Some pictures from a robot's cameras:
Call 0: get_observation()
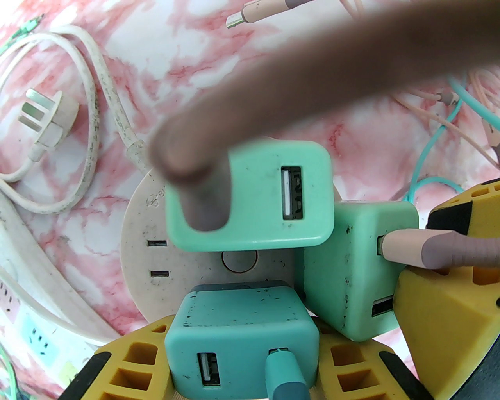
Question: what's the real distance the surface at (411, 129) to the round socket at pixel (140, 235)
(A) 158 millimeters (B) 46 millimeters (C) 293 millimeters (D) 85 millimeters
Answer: A

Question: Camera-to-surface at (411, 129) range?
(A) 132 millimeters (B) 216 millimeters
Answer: A

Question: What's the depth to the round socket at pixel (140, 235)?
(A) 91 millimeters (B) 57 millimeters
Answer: A

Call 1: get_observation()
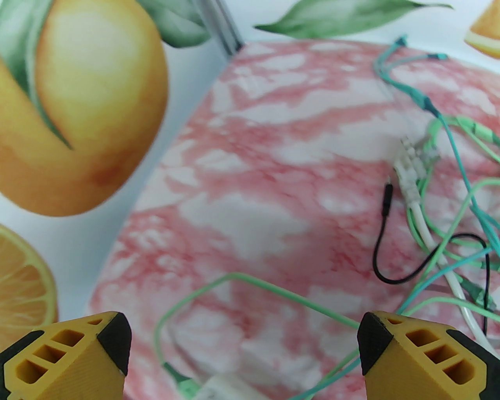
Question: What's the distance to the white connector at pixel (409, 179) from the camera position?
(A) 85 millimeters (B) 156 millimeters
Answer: B

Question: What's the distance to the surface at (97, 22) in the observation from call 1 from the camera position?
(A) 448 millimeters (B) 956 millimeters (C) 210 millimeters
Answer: C

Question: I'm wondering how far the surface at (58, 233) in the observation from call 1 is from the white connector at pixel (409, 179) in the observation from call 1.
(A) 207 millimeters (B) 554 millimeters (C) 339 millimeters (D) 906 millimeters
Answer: C

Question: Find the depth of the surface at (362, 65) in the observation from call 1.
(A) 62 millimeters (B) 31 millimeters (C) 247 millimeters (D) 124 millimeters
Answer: C

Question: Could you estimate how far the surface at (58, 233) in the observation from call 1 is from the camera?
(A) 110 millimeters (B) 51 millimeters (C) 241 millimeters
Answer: C

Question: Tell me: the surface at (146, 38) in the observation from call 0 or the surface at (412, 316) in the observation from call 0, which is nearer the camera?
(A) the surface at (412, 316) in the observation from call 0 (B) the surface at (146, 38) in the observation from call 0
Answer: A

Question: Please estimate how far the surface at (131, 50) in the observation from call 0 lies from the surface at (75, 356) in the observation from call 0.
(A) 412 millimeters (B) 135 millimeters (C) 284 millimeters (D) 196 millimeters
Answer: D

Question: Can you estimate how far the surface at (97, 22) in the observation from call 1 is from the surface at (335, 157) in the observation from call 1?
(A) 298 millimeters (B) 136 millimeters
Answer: A

